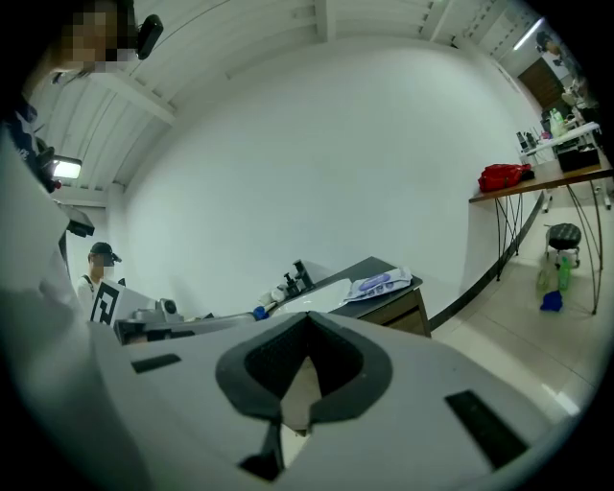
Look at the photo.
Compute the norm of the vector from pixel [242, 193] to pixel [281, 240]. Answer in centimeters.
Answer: ~39.4 centimeters
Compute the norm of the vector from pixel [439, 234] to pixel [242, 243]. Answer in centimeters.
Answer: ~128.5 centimeters
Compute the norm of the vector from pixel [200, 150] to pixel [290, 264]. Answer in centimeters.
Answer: ~109.1 centimeters
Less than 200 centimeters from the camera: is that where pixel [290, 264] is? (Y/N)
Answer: Y
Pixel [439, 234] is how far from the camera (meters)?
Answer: About 0.751 meters.
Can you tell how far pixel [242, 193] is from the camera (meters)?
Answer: Depth: 0.844 meters.
